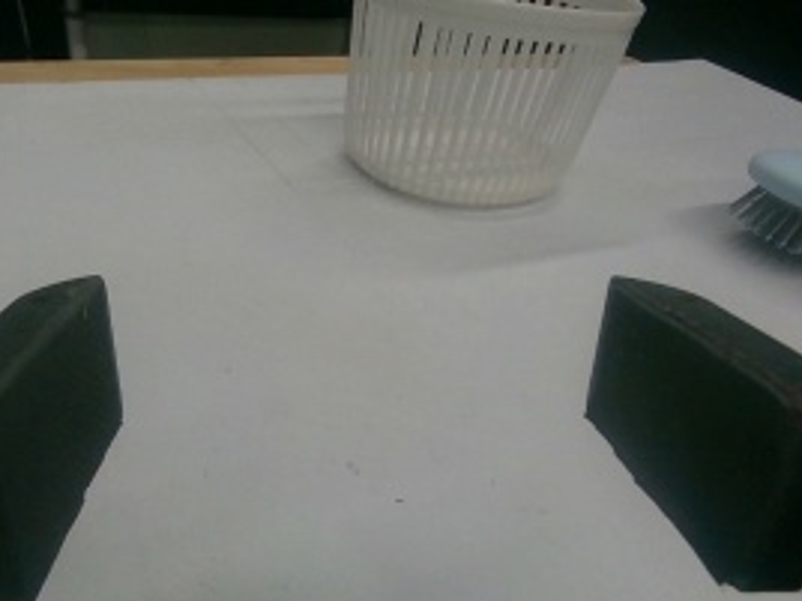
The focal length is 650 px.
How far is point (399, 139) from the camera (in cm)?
31.0
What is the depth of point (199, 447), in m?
0.187
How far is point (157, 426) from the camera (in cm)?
19.0
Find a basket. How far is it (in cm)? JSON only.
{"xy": [483, 97], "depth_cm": 28.7}
